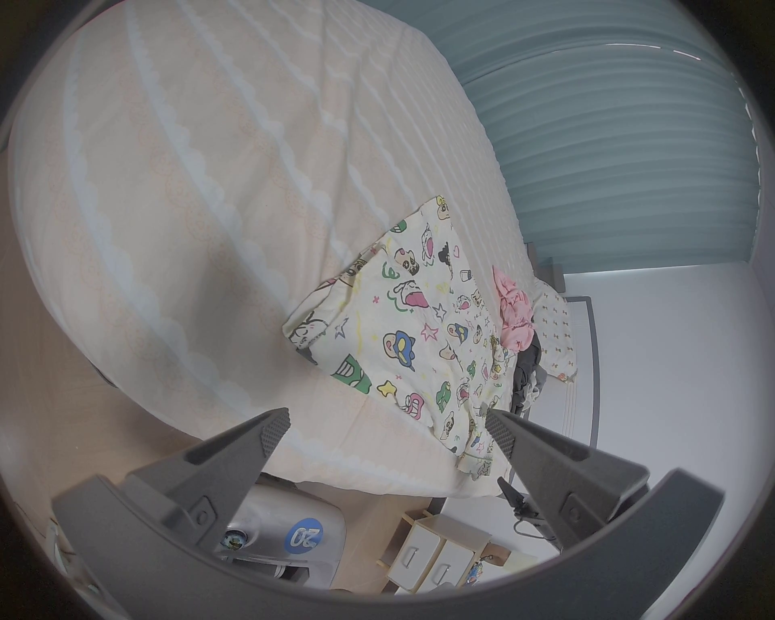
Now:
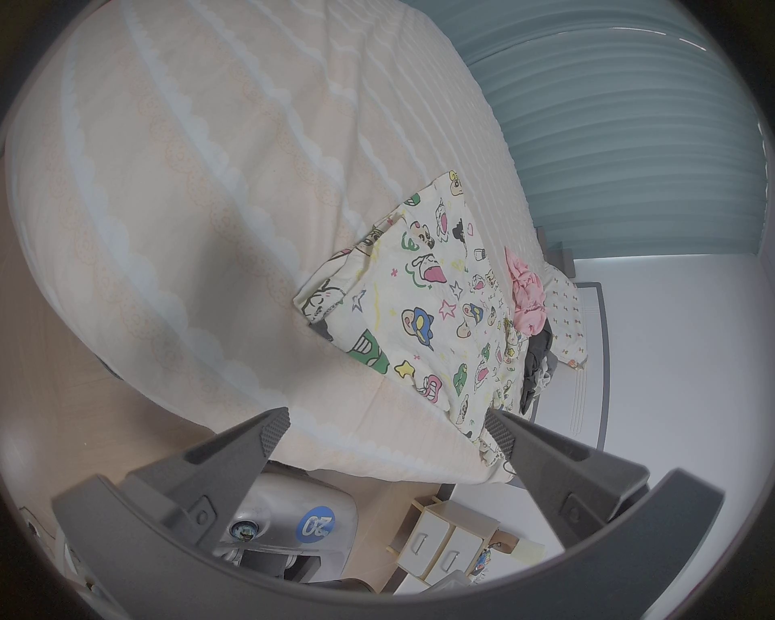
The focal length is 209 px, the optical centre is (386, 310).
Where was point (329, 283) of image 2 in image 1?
[314, 316]
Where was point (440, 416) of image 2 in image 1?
[424, 432]
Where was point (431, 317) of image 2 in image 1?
[413, 339]
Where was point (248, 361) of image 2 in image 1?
[241, 382]
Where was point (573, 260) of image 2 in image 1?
[563, 275]
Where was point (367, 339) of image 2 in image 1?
[350, 363]
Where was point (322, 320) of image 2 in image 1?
[307, 348]
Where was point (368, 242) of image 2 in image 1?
[352, 273]
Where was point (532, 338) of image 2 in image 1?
[520, 353]
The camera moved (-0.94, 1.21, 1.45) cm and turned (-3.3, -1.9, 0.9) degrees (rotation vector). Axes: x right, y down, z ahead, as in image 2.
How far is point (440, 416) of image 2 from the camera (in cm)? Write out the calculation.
Same point in image 1: (424, 432)
Lens distortion: too large to triangulate
Depth by eye ≈ 26.9 cm
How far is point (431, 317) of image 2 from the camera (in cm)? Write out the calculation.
Same point in image 1: (413, 339)
Lens distortion: small
Without the rotation = (413, 339) rotated by (3.3, 1.9, -0.9) degrees = (420, 326)
Parallax in x = 420 - 431 = -11 px
Pixels from centre = 420 - 386 = 34 px
Depth = (focal length * move right - pixels from centre * move ahead) / parallax = (209 * (-0.94) - 34 * 1.45) / (-11) = (-196.46 - 49.3) / (-11) = -245.76 / (-11) = 22.3 cm
